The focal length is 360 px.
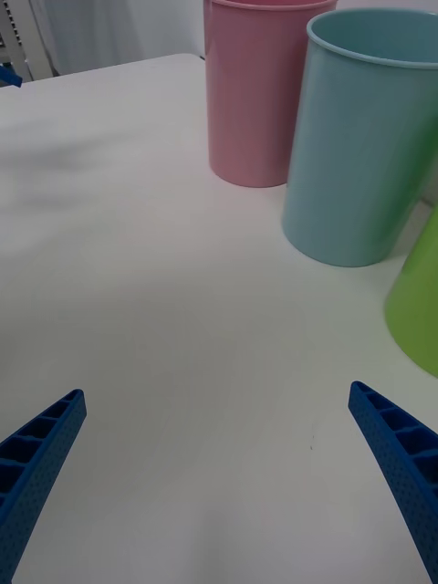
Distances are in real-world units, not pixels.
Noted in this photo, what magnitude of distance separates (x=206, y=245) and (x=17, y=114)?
1.720ft

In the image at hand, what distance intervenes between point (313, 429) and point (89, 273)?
0.294 meters

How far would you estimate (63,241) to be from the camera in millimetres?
455

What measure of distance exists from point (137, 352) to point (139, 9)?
1.131 m

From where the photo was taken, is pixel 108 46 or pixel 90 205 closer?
pixel 90 205

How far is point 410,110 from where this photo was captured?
28.5 centimetres

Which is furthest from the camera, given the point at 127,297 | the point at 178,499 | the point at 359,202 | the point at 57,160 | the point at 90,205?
the point at 57,160

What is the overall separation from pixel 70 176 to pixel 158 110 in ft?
0.836

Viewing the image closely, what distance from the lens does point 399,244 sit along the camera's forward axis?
457mm

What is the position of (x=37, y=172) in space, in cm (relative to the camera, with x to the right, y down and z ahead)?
(-27.8, -19.3, 55.7)

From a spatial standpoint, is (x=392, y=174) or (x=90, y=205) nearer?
(x=392, y=174)

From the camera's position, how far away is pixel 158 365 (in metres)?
0.344

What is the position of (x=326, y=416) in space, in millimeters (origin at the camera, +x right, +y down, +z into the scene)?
(97, 107, 314)

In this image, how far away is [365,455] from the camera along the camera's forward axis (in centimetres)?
29.2

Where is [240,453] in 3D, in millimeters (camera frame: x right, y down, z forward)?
(21, 130, 293)

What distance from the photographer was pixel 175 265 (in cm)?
42.9

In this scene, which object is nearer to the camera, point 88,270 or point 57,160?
point 88,270

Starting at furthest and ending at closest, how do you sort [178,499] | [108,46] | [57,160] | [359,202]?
[108,46], [57,160], [359,202], [178,499]

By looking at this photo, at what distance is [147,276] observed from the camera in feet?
1.372

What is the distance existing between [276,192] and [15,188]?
0.387 m

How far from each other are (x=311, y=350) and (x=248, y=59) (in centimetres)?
32.9

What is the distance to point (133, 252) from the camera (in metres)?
0.443

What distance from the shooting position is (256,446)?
0.975 feet
